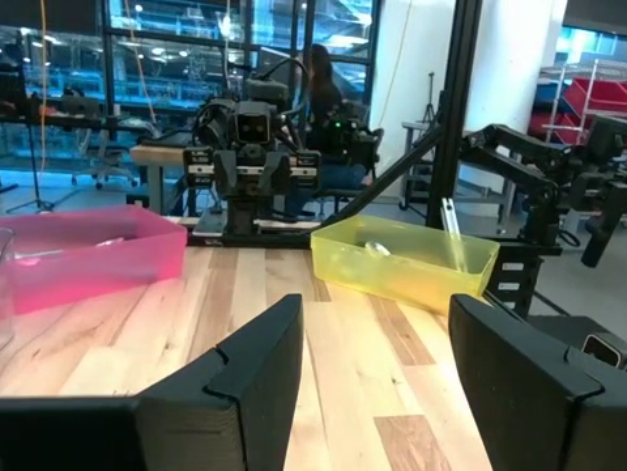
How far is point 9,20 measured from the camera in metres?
3.630

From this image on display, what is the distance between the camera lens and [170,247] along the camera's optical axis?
59.2 cm

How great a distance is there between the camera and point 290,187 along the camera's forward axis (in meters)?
0.603

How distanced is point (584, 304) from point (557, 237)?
7.798 feet

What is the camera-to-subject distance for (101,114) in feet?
12.534

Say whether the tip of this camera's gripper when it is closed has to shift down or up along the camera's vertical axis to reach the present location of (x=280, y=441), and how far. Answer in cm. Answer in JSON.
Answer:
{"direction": "down", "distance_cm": 2.1}

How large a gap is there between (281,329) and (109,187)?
4.569 meters

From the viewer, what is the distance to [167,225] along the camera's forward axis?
638mm

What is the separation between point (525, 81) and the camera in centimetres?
354.8

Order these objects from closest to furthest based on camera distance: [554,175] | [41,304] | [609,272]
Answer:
[41,304] → [554,175] → [609,272]

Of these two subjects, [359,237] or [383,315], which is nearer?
[383,315]

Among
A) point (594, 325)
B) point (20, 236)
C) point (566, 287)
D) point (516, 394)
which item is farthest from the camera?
point (566, 287)

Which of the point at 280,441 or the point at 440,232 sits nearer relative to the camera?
the point at 280,441

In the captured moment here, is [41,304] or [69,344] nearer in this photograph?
[69,344]

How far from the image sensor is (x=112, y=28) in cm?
374.9

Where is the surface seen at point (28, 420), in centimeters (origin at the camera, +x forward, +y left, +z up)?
(3.7, 2.4, -1.6)

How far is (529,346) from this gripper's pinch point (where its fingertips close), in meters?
0.042

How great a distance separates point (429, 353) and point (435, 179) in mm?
403

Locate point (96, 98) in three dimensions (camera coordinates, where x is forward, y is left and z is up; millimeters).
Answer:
(3816, 1903, 1198)

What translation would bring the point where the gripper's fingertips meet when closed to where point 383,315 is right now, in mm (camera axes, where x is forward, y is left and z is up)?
(428, -74, -83)

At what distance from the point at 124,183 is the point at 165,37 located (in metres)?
1.398

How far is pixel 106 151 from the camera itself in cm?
397.3

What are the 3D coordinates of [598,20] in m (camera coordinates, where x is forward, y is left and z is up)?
(4.144, -2.921, 2.200)

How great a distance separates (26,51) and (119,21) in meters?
0.800

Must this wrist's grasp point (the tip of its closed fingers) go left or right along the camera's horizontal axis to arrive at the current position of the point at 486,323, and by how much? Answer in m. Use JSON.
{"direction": "right", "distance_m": 0.019}

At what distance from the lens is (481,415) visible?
0.085m

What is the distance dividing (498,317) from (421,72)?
4.648 m
